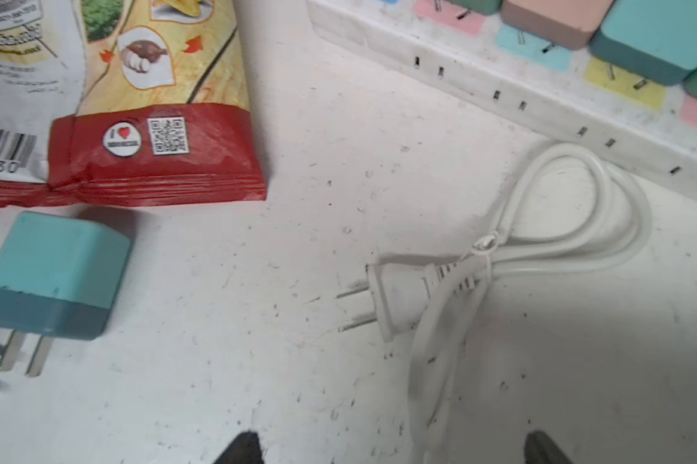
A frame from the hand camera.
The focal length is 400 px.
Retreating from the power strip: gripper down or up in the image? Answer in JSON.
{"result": "down"}

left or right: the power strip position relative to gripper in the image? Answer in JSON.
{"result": "right"}

